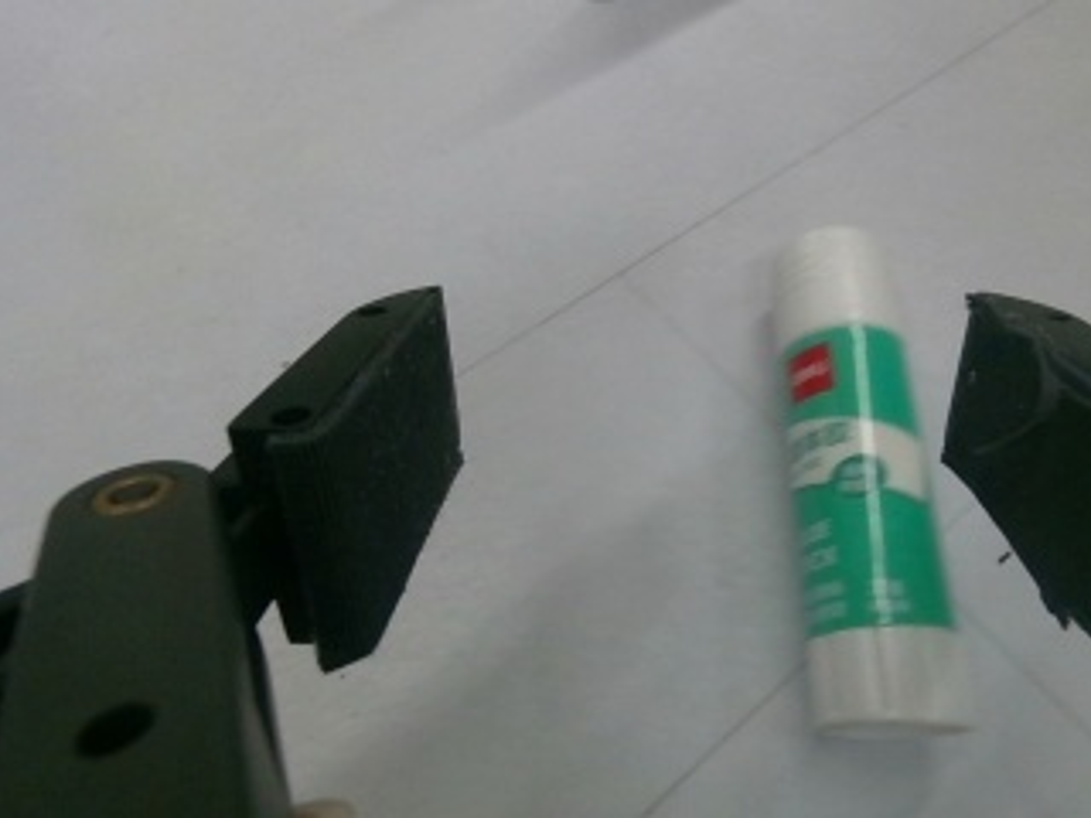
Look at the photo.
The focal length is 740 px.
breadth of the glue stick seen at (860, 495) ... 1 inch
